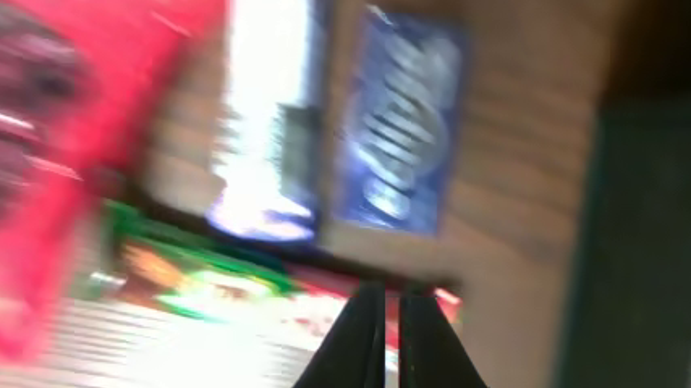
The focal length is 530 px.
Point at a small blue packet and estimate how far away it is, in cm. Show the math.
Pixel: (402, 123)
Endpoints: (380, 229), (422, 18)
Size in pixels = √((422 − 380)² + (229 − 18)²) = 215 px
True size ≈ 7.8 cm
Depth = focal length × true size / size in pixels = 530 × 7.8 / 215 = 19.2 cm
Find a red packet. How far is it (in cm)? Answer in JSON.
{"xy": [13, 89], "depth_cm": 16.1}
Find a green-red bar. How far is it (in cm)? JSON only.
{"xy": [191, 277], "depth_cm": 18.8}
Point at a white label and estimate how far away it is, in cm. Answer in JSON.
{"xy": [279, 75], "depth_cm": 18.7}
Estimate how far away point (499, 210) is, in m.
0.215
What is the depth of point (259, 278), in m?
0.191
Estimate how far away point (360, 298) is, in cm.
8.4
